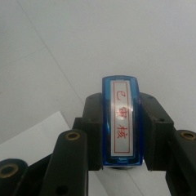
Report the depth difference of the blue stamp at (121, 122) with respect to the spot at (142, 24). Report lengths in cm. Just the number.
-18.1
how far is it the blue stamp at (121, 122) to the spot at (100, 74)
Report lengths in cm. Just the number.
14.8
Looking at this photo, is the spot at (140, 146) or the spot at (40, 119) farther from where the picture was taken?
spot at (40, 119)
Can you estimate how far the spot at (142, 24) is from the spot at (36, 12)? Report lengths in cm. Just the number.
16.8
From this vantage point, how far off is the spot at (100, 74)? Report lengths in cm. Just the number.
22.3
